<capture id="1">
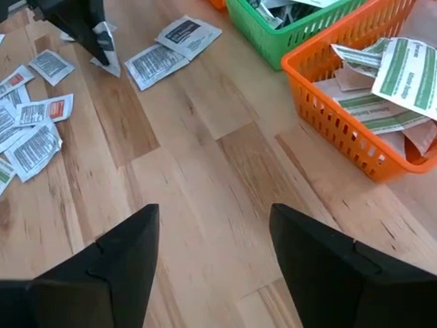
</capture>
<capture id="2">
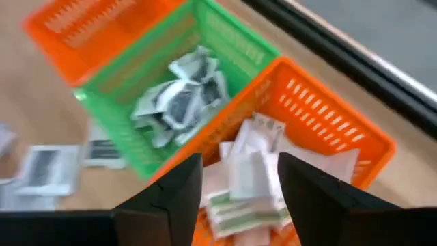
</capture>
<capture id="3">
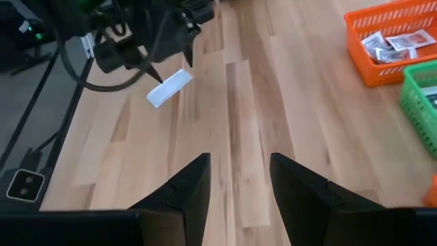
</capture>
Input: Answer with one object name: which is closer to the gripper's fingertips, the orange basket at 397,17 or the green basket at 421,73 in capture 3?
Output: the green basket
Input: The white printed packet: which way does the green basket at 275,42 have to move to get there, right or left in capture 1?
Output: left
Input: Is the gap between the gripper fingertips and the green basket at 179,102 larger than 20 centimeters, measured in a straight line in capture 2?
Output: nope
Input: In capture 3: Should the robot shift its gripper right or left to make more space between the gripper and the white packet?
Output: left
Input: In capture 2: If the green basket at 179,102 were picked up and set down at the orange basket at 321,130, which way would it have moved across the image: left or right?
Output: right
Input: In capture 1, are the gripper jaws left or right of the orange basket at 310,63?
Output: left
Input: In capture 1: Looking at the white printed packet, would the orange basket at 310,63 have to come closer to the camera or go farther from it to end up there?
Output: farther
